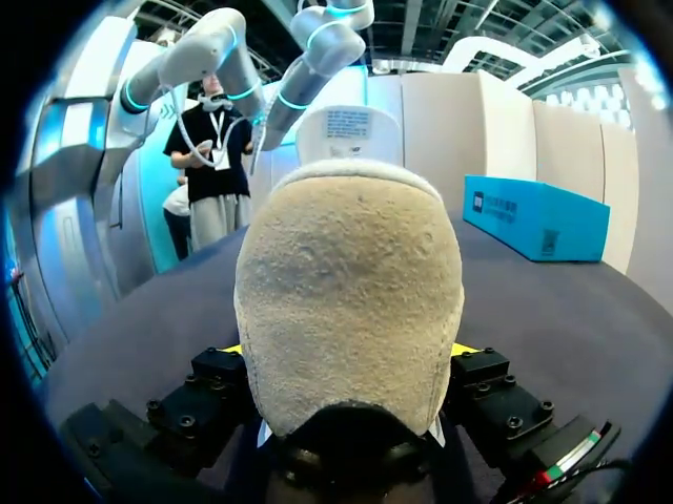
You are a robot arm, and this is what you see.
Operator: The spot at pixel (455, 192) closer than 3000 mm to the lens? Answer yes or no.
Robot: yes
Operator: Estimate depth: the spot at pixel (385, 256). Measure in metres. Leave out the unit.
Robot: 0.056
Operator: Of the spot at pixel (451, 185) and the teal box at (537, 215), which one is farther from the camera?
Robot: spot at pixel (451, 185)
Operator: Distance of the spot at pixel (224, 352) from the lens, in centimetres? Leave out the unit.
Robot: 8.0
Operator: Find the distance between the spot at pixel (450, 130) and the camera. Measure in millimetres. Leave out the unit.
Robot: 1409
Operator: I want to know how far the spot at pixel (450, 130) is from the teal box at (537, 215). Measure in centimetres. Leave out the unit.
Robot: 153.7
